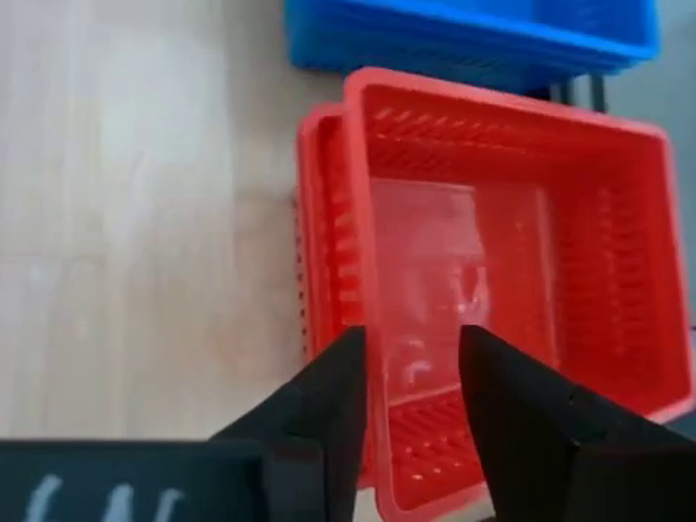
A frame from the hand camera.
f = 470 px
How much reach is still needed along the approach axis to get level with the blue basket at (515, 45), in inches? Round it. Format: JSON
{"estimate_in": 4}
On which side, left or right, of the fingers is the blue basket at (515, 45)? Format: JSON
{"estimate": "right"}
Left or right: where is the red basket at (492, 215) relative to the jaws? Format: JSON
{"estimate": "right"}
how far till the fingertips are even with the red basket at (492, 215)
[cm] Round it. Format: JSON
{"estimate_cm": 12}
